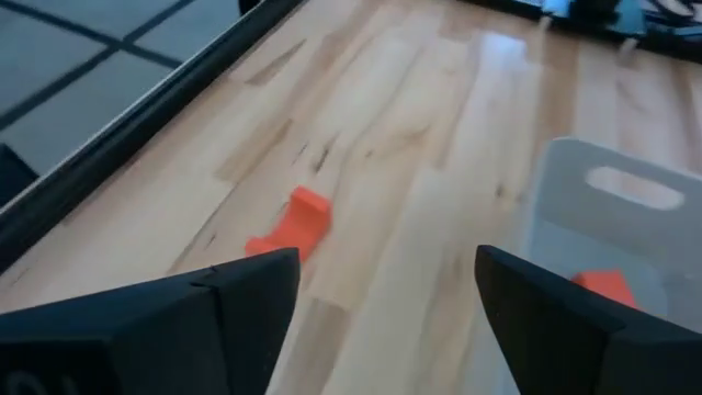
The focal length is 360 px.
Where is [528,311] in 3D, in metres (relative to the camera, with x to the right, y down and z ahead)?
(0.039, 0.025, 0.079)

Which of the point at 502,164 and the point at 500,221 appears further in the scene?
the point at 502,164

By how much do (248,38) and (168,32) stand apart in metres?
1.82

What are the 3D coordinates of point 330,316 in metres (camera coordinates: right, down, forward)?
(-0.016, 0.078, 0.238)

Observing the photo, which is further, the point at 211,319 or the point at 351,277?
the point at 351,277

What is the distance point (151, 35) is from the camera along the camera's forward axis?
182.0 centimetres

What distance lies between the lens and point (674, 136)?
14.51 inches

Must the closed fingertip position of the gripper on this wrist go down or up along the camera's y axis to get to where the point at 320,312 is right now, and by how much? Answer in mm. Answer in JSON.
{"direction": "down", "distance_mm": 56}

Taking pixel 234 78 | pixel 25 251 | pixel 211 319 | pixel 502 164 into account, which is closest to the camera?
pixel 211 319

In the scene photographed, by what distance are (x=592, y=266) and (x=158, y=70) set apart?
6.241ft

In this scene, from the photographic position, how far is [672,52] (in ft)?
1.49

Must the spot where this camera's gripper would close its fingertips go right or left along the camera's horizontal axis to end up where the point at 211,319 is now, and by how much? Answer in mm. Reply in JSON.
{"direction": "left", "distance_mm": 35}

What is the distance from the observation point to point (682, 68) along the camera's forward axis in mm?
444

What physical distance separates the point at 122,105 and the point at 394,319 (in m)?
1.71

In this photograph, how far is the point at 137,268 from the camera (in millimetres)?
247

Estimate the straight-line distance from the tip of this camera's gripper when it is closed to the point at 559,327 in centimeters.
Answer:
5.1

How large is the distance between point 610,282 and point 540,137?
0.17 metres

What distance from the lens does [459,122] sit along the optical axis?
14.08 inches

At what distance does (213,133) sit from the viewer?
325 mm

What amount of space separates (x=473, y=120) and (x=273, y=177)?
208 mm

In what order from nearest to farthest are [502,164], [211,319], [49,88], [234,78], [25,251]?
[211,319]
[25,251]
[502,164]
[234,78]
[49,88]

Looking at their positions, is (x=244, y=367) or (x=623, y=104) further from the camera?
(x=623, y=104)

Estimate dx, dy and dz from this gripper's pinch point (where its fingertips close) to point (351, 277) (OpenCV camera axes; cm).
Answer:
(-1.2, 3.6, 14.6)

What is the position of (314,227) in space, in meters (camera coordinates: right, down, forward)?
(-0.029, 0.019, 0.256)

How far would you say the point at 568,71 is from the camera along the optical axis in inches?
16.68

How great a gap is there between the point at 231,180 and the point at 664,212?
32.2cm

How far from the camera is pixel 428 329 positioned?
238 mm
